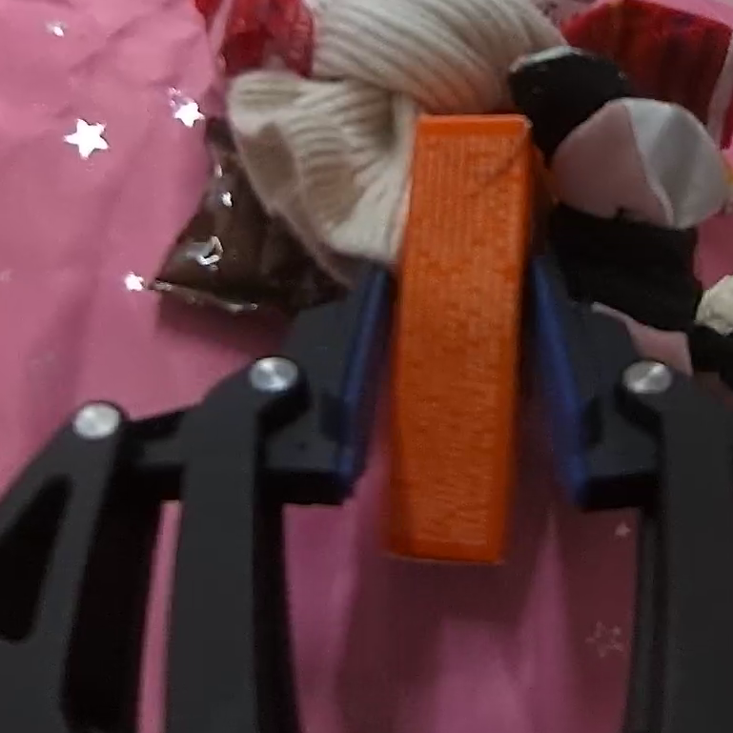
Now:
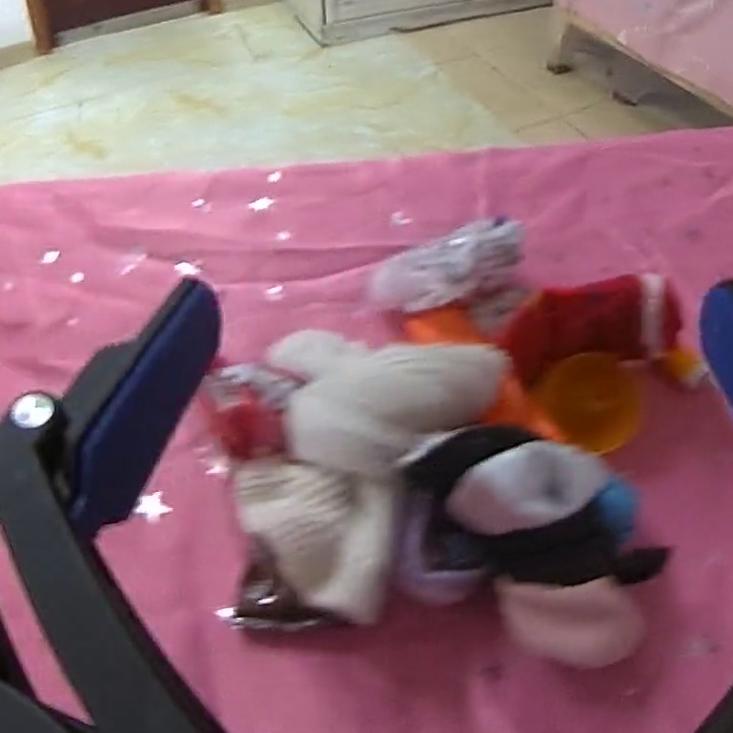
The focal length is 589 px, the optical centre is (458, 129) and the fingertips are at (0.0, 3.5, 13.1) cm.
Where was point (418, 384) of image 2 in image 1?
[499, 7]
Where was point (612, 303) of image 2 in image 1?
[695, 28]
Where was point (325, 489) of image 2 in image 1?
[354, 107]
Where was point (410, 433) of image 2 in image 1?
[482, 58]
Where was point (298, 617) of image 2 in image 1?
[241, 295]
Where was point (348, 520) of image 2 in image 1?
[376, 153]
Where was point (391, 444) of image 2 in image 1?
[459, 61]
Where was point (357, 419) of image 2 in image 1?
[423, 22]
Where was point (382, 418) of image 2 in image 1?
[453, 30]
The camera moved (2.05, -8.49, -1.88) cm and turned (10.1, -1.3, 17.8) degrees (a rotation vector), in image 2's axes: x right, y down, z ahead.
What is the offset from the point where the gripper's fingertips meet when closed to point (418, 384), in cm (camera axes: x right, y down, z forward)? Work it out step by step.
Same point in image 1: (499, 7)
Lens distortion: large, but it has little effect on this depth
With the camera's turn undone = (499, 7) rotated by (-10.1, 1.3, -17.8) degrees = (489, 102)
Shift in y = 102 − 384 = -282 px
Pixels from centre = 102 − 129 = -27 px
Depth = (focal length × move down − pixels from centre × move ahead) / shift = (589 × (-8.49) − (-27) × (-1.88)) / (-282) = (-5000.61 − 50.76) / (-282) = -5051.37 / (-282) = 17.9 cm
Right of the camera ≈ -1.3 cm
Down from the camera ≈ 8.3 cm
From the fingertips = (right, down, depth) − fingertips = (-1.3, 8.3, 17.9) − (0.0, 3.5, 13.1) = (-1.3, 4.8, 4.8) cm
If I closed now, would that point be between the fingertips? no
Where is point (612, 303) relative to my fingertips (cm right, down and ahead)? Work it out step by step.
Same point in image 1: (695, 28)
Lens distortion: too large to triangulate
Depth ≈ 21.1 cm
Right of the camera ≈ 5.8 cm
Down from the camera ≈ 6.6 cm
From the fingertips = (right, down, depth) − fingertips = (5.8, 6.6, 21.1) − (0.0, 3.5, 13.1) = (5.8, 3.1, 8.0) cm
If I closed now, would that point be between the fingertips? no
